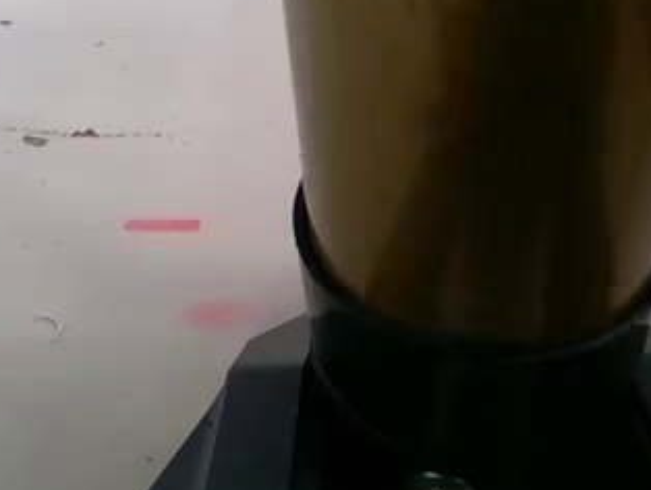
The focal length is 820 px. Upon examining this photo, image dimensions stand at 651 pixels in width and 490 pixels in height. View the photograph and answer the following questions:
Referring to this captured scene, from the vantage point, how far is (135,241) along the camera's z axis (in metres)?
0.12

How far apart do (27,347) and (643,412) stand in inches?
3.11

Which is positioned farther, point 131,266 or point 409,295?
point 131,266

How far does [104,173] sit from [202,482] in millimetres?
81

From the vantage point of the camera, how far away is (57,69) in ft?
0.51

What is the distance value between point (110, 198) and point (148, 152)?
0.039ft

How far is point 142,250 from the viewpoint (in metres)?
0.12

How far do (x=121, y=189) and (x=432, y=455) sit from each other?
8.2 cm

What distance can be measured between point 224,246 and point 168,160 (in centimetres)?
2.3

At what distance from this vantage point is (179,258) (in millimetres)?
121

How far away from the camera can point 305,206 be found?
66mm

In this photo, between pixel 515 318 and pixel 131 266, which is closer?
pixel 515 318

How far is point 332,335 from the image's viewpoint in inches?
2.59

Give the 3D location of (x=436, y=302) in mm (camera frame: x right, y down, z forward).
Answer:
(8, 4, 58)

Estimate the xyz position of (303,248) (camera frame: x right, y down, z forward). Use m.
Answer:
(-0.002, 0.000, 0.066)

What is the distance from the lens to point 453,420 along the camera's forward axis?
0.209 feet

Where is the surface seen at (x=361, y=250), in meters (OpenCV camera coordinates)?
(0.003, 0.000, 0.059)

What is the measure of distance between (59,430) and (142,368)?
0.041 ft

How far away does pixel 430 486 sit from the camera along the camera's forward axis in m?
0.07

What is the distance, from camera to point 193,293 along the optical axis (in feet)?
0.38
